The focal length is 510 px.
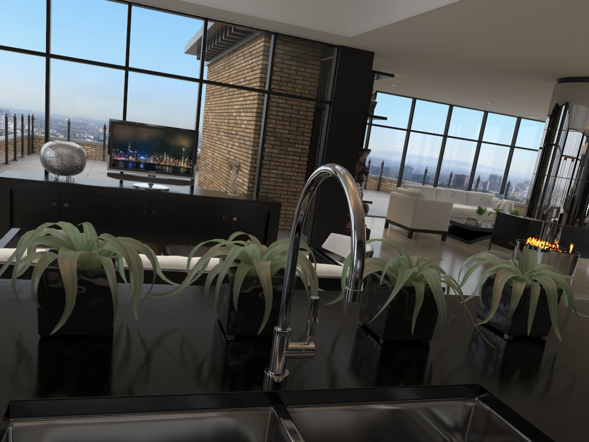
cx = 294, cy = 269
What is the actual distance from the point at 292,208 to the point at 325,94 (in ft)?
5.13

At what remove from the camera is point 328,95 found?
6736mm

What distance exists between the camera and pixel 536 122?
12.6 metres

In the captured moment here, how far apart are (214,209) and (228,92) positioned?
154 centimetres

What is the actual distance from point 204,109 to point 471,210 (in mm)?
7349

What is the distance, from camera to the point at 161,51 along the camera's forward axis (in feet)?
19.6

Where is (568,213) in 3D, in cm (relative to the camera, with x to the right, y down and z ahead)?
(357, -74, 662)

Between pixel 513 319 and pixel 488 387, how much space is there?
38 cm

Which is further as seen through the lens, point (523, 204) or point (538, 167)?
point (523, 204)

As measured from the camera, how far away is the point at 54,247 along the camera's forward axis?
1.03 m

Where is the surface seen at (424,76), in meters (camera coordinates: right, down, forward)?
(2.07, -3.08, 8.09)

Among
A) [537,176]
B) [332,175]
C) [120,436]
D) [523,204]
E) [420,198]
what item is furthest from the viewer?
[523,204]

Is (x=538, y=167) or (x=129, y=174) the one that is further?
(x=538, y=167)

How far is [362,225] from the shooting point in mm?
657

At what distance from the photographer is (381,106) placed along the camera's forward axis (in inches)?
441

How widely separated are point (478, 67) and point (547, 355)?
6368mm

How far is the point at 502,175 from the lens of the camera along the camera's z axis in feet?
41.6

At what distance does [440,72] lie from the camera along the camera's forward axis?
24.8 feet

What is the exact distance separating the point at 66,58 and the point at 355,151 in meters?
3.70

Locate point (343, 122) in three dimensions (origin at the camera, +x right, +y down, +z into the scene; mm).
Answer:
(651, -1964, 6797)

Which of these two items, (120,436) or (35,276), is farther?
(35,276)

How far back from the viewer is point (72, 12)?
5.60 meters

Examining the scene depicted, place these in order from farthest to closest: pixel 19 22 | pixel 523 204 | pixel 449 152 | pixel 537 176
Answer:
pixel 523 204, pixel 449 152, pixel 537 176, pixel 19 22
